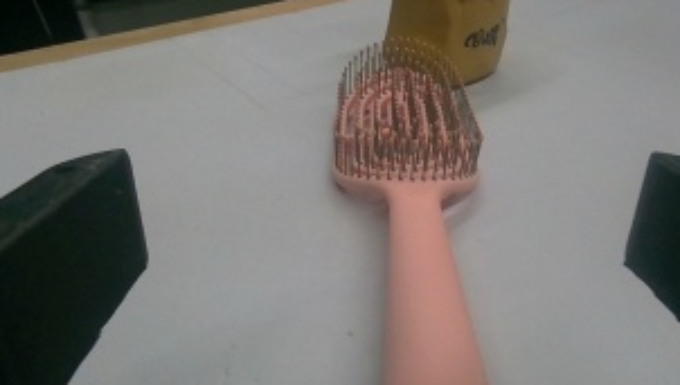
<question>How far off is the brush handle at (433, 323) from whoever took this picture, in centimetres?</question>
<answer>I'd say 13.5 centimetres.</answer>
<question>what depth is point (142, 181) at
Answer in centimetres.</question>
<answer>That's 24.3 centimetres.</answer>
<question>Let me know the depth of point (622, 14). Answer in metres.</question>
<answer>Roughly 0.456 metres from the viewpoint.</answer>
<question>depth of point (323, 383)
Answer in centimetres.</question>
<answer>Looks like 15.3 centimetres.</answer>
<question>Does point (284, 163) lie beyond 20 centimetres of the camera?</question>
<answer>yep</answer>
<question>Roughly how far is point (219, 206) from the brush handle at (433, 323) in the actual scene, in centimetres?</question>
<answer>About 12.7 centimetres, straight-line.</answer>
